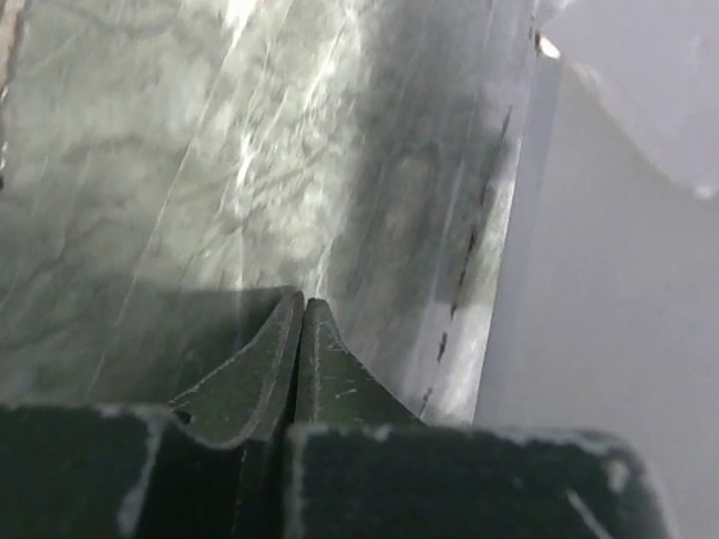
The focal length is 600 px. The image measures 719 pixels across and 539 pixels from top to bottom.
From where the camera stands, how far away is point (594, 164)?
0.106 meters

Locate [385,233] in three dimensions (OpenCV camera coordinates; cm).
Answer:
(0.8, -1.2, 19.0)

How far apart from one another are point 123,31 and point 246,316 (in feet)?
0.227

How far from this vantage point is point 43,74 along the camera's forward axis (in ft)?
0.257

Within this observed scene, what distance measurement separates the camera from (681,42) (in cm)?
9.6

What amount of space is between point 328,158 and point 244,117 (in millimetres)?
36

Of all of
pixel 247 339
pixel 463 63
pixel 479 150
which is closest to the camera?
pixel 247 339

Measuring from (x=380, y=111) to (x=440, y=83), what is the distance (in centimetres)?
4.0

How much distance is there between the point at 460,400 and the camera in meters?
0.343

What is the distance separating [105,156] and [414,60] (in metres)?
0.108

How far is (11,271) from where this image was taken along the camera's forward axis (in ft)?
0.273

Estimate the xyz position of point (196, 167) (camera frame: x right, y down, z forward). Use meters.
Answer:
(-0.030, -0.019, 0.109)

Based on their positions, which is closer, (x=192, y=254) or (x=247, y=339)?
(x=192, y=254)

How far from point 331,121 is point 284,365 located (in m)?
0.068

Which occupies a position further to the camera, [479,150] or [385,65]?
[479,150]

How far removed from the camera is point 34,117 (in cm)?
7.9

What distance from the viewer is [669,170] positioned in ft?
0.320

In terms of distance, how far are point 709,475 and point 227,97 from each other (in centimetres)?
10.6

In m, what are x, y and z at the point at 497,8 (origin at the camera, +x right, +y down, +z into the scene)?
(0.051, -0.097, 0.219)

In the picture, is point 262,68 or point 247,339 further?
point 247,339

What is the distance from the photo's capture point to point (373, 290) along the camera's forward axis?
0.195 metres

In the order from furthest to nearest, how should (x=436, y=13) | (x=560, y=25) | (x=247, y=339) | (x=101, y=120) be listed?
(x=436, y=13) → (x=247, y=339) → (x=560, y=25) → (x=101, y=120)

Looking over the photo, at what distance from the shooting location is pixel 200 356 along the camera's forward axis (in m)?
0.127
